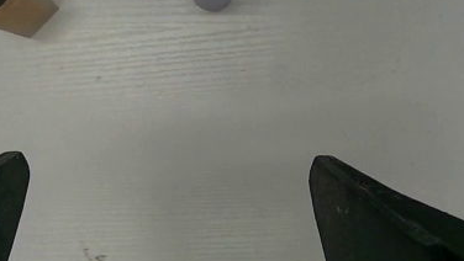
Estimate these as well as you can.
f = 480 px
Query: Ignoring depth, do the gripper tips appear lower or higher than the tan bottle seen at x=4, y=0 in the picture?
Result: The gripper tips are lower in the picture.
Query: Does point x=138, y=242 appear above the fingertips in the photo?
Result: No.
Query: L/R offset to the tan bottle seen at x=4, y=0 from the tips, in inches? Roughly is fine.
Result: For the tan bottle seen at x=4, y=0: 4 inches to the left.
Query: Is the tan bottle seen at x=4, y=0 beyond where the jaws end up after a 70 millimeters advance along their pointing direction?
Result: Yes
